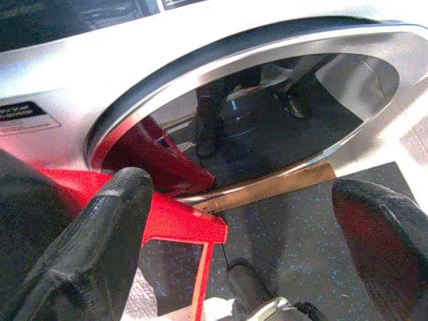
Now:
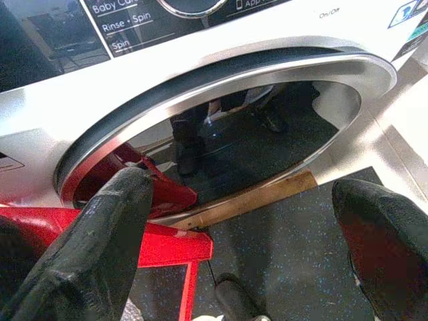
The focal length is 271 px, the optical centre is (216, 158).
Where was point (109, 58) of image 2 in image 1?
[157, 12]
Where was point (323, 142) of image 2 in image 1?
[345, 133]
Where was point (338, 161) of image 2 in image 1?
[359, 154]
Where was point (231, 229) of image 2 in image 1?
[246, 215]
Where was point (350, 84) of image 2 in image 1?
[388, 63]
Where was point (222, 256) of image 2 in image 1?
[236, 241]
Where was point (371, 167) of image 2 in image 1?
[394, 162]
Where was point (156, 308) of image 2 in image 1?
[169, 287]
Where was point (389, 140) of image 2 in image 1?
[418, 134]
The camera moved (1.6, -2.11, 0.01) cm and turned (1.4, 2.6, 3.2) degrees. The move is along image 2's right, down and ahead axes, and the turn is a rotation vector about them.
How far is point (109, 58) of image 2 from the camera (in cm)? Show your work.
Same point in image 1: (157, 12)
Lens distortion: small
Without the rotation = (157, 12) rotated by (-1.4, -2.6, -3.2) degrees = (137, 23)
Disparity in y = 23 - 58 = -35 px
Pixels from centre = 23 - 158 = -135 px
Depth = (focal length × move down - pixels from centre × move ahead) / disparity = (271 × (-2.11) - (-135) × 0.01) / (-35) = (-571.81 - (-1.35)) / (-35) = -570.46 / (-35) = 16.3 cm
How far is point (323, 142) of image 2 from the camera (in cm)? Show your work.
Same point in image 1: (345, 133)
Lens distortion: small
Without the rotation = (345, 133) rotated by (-1.4, -2.6, -3.2) degrees = (329, 133)
Disparity in y = 133 - 142 = -9 px, too small to triangulate
Depth by eye ≈ 59.2 cm
